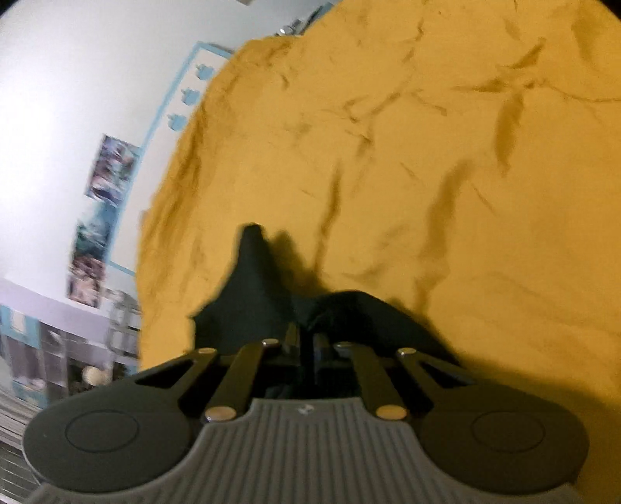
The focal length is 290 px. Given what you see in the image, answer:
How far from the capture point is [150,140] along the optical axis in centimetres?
143.8

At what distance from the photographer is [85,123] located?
1.232 metres

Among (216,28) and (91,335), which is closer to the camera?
(216,28)

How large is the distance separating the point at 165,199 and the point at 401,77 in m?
1.387

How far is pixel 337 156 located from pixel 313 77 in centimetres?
27.9

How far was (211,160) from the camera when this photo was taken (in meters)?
1.169

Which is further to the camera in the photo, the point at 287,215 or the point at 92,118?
the point at 92,118

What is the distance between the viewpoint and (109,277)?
178.6 centimetres

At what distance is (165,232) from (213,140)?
51.5 centimetres

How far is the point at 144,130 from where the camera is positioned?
1410 mm

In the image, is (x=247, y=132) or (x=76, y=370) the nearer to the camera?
(x=247, y=132)

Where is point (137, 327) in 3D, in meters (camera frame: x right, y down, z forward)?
(-1.244, 0.479, 1.795)

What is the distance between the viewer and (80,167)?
4.450ft

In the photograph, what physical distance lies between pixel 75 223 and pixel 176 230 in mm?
1009

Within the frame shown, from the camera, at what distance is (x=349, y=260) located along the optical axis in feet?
0.692

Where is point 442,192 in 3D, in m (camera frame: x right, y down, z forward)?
(0.075, -0.039, 0.150)

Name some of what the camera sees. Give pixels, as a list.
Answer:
- crumpled black cloth garment [248,294]
- rumpled mustard-yellow bedspread [446,174]

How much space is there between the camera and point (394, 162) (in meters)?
0.195
